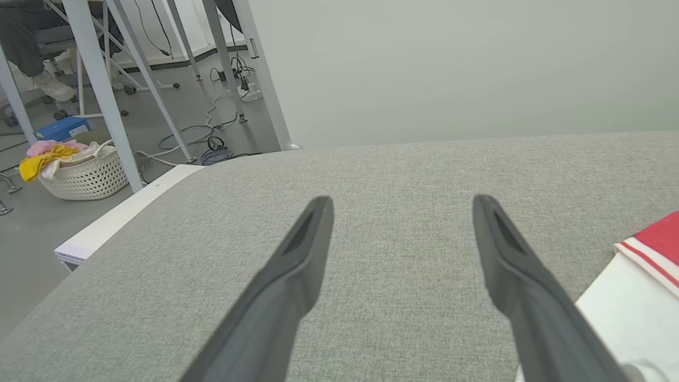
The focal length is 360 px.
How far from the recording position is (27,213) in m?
1.340

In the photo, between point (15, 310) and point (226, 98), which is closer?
point (15, 310)

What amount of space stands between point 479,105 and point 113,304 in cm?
57.3

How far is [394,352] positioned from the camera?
196 millimetres

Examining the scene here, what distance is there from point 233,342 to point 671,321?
0.223 meters

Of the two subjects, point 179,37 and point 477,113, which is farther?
point 179,37

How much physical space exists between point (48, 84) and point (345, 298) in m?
2.591

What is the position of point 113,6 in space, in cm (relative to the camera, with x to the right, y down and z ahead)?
(-68.7, -56.6, 113.8)

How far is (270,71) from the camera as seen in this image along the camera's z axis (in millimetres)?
674

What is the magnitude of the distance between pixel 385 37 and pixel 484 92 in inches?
7.64

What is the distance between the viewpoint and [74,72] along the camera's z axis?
2.293m

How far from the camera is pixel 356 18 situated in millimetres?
571

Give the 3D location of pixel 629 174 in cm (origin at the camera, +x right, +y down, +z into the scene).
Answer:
(24.9, -1.4, 27.0)

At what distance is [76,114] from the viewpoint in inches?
86.00

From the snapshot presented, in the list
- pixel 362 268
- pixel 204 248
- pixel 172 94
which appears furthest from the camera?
pixel 172 94

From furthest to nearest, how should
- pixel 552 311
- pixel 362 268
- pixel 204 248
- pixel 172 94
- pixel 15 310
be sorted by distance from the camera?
pixel 172 94
pixel 15 310
pixel 204 248
pixel 362 268
pixel 552 311

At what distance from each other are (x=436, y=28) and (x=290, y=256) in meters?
0.562

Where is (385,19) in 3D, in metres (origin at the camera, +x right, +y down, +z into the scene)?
(0.074, -0.278, 0.558)

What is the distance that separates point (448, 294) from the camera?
0.215 meters

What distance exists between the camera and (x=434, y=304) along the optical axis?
213 millimetres

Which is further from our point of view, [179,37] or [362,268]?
[179,37]

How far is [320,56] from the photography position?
0.627 meters

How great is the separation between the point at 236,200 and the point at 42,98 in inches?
110.89
